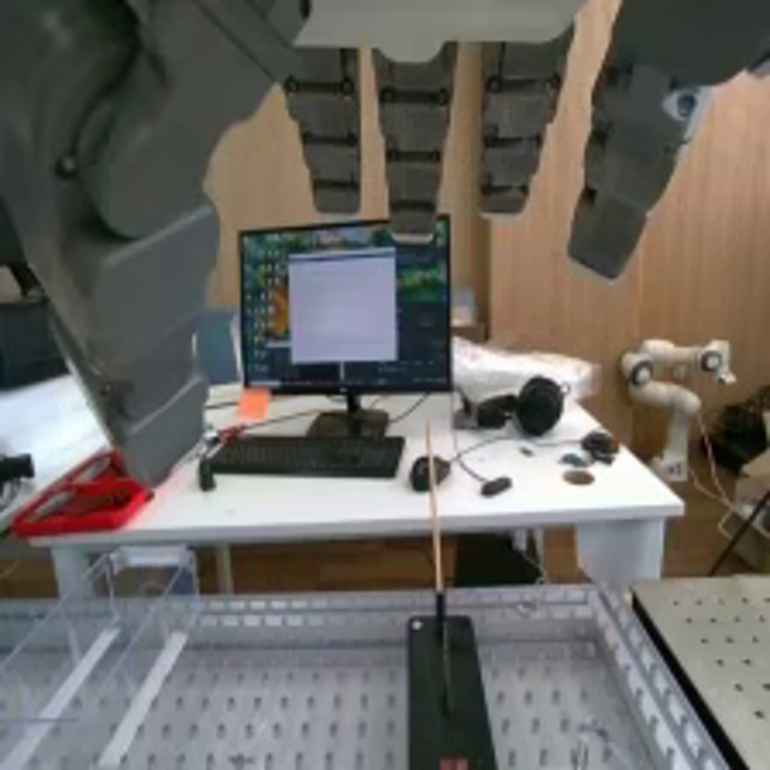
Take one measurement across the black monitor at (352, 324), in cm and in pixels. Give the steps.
Physical span ≈ 53.6 cm
Edges: (242, 324), (448, 324)
Span in the image = 448 - 242 = 206 px
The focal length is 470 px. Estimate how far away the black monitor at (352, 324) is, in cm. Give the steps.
Depth = focal length · physical span / span in the image = 470 · 53.6 / 206 = 122.3 cm
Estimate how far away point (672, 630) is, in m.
0.483
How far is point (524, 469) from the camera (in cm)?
98.3
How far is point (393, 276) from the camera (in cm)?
116.1
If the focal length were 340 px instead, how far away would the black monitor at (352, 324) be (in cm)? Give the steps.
Depth = focal length · physical span / span in the image = 340 · 53.6 / 206 = 88.5 cm
